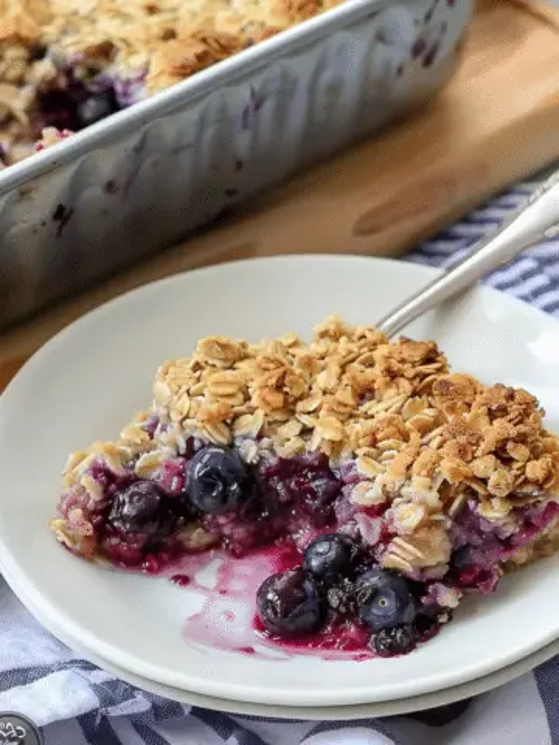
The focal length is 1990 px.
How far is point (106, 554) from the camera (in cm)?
41.9
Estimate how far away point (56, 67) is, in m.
0.509
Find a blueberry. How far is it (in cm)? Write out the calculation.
Pixel: (218, 480)
Opposite edges: (213, 446), (219, 512)
Size in pixels = sqrt((219 - 213)^2 + (512 - 446)^2) = 66 px
Actual size ≈ 1.4 cm
Distance = focal length * actual size / size in pixels = 1990 * 1.4 / 66 = 42.2 cm
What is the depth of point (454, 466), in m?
0.402
